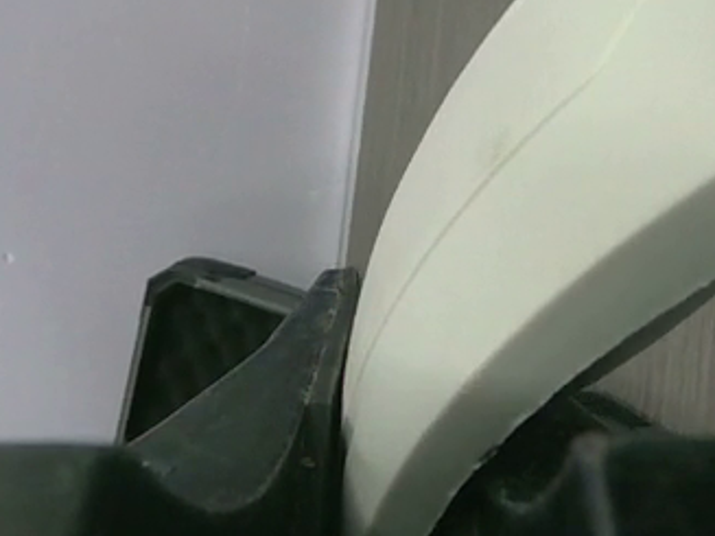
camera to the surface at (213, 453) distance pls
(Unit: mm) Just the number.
79
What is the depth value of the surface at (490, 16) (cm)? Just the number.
59
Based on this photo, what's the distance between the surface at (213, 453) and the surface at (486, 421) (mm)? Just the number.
23
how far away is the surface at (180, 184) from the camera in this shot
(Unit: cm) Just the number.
66
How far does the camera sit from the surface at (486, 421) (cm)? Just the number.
8
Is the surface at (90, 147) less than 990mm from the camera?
yes
